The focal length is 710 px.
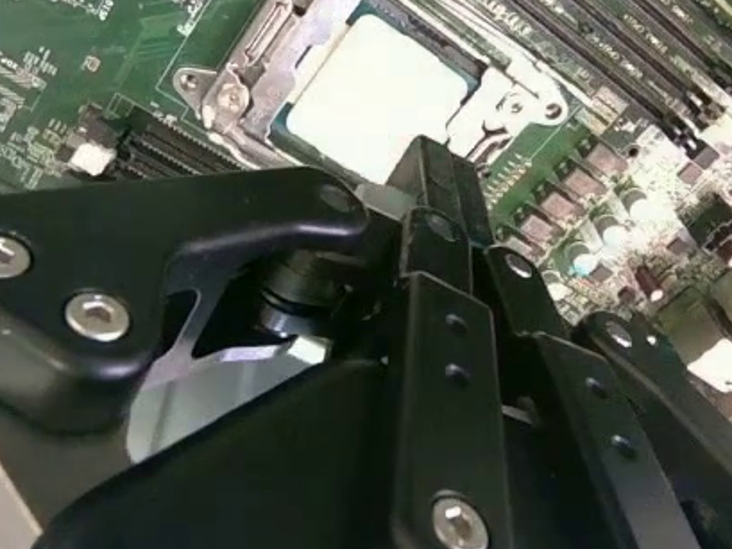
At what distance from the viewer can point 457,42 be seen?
0.197 meters

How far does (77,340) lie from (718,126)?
0.195 m

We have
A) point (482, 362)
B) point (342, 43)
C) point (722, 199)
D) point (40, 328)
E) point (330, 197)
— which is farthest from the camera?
point (722, 199)

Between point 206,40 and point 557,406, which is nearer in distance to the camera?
point 557,406

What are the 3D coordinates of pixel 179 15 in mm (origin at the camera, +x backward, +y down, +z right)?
(-196, -74, -53)

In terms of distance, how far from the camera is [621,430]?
0.285ft

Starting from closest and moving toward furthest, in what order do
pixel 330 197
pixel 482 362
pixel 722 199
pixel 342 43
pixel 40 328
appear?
pixel 40 328
pixel 482 362
pixel 330 197
pixel 342 43
pixel 722 199

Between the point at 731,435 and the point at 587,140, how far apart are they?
13.8 cm

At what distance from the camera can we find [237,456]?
0.070 metres

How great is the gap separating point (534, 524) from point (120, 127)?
16.8 cm

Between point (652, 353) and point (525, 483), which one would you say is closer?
point (525, 483)

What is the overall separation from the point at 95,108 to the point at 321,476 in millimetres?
174

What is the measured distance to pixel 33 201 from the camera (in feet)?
0.268

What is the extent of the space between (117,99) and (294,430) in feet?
0.547

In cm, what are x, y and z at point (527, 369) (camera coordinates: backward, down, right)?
(-10.1, 1.3, 2.3)

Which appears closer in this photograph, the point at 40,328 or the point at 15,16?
the point at 40,328

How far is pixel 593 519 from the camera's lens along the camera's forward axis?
2.96 inches

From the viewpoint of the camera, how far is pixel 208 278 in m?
0.094

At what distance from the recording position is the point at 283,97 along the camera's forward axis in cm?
20.4

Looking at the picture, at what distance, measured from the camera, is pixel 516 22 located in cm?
19.9

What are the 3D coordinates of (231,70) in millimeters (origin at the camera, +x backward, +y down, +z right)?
(-201, -59, -39)

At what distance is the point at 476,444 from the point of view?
7.5 cm
